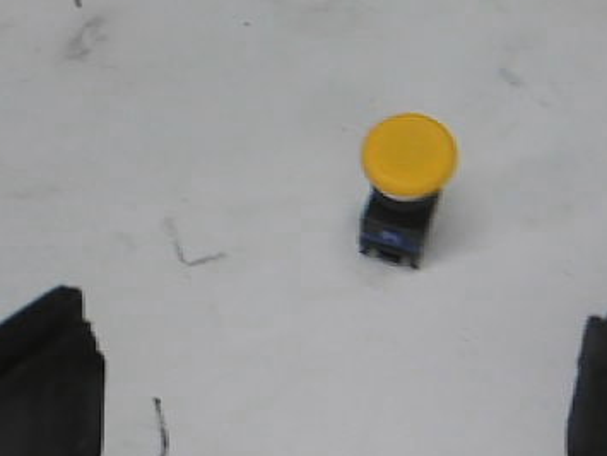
[INFO] camera depth of pixel (93, 270): 394 mm
[INFO] pixel (260, 176)/pixel (53, 292) farther from lens: Pixel (260, 176)
[INFO] depth to pixel (211, 308): 383 mm
[INFO] dist pixel (211, 308) to pixel (93, 270): 58 mm
[INFO] sensor-to-pixel (272, 84) distance: 434 mm
[INFO] camera-to-pixel (154, 46) distance: 449 mm
[INFO] real distance pixel (260, 176) to pixel (272, 84): 55 mm
[INFO] camera range to pixel (202, 137): 422 mm
